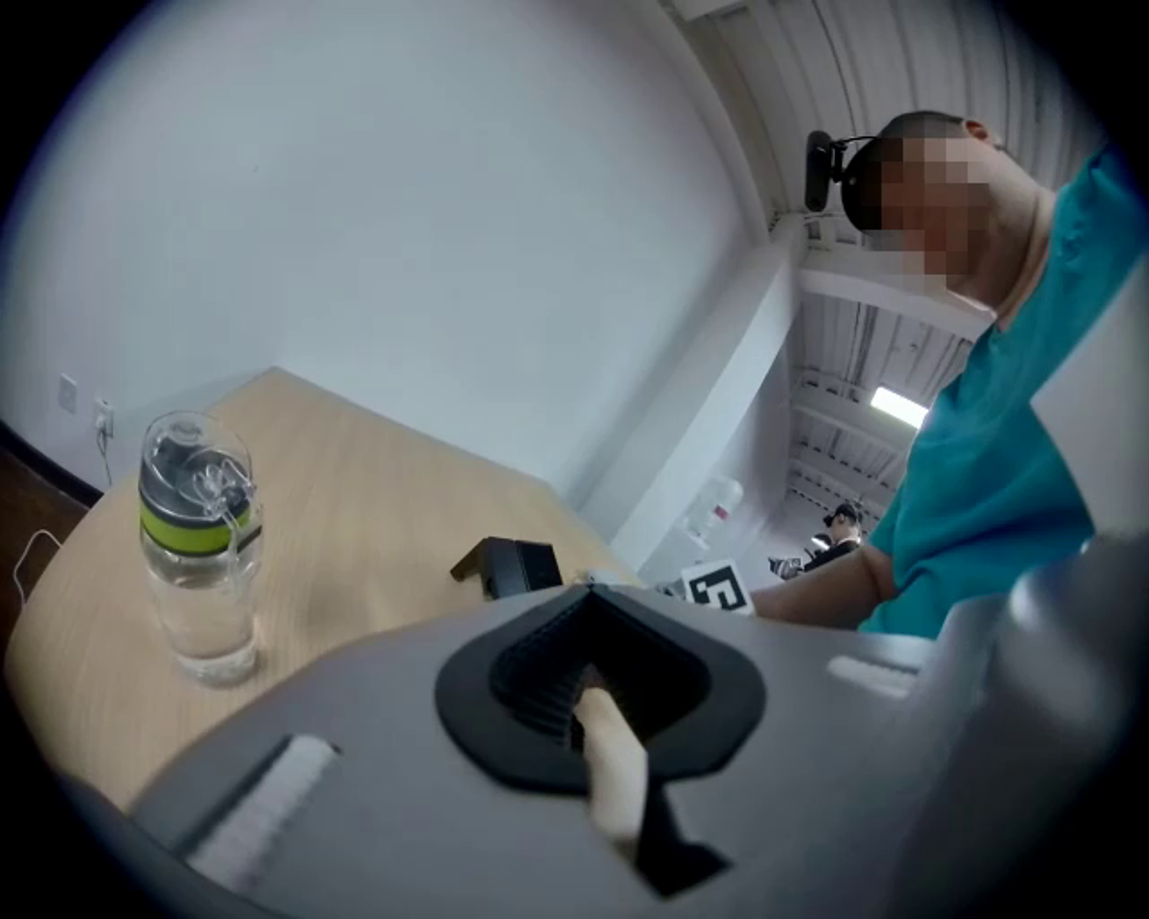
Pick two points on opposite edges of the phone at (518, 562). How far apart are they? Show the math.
Real span ≈ 13.9 cm
Endpoints: (454, 577), (554, 554)
Span in pixels = √((554 − 454)² + (577 − 554)²) = 103 px
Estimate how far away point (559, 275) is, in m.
0.759
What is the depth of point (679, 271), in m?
1.012
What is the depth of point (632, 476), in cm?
124.2
